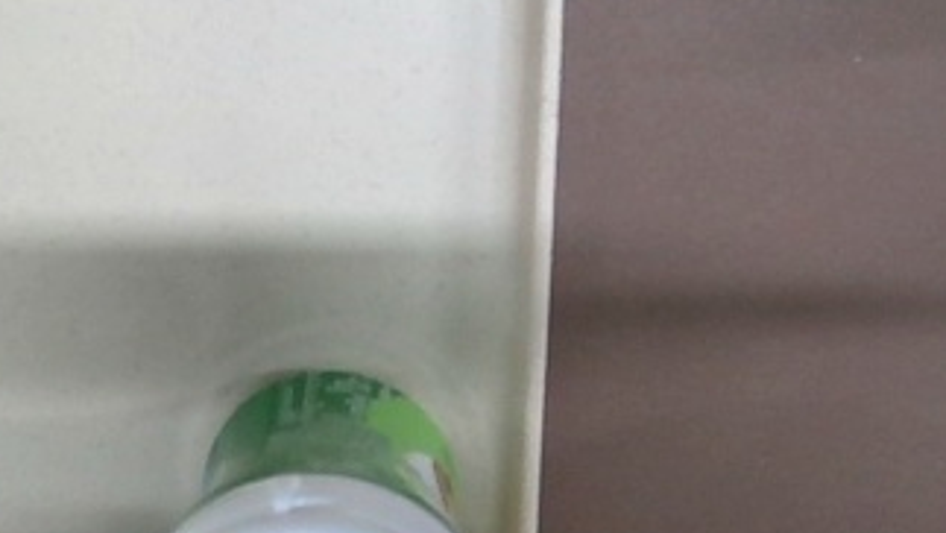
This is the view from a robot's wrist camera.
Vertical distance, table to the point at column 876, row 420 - 0.0 cm.
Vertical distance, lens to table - 22.4 cm.
